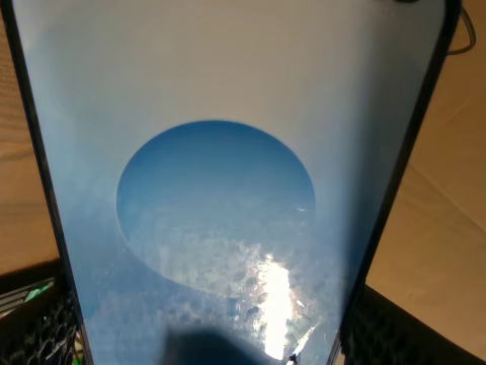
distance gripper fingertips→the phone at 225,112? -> 56 mm.
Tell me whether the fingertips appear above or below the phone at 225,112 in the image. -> Below.
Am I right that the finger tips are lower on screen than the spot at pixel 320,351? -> No.
